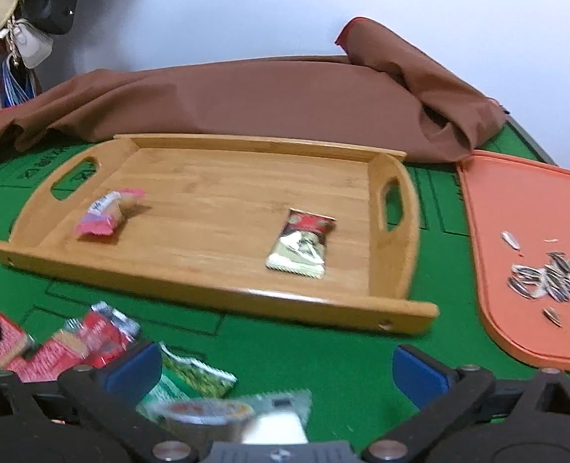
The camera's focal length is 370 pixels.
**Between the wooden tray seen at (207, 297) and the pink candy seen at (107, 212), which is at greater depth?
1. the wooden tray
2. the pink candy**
2

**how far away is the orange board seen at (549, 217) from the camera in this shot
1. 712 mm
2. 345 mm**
2

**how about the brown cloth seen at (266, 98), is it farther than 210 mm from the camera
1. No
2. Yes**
2

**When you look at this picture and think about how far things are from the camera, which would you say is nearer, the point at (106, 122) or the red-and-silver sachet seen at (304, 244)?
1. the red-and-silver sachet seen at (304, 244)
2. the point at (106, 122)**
1

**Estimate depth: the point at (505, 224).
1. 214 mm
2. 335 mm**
2

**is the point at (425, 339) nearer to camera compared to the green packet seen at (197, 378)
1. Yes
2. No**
2

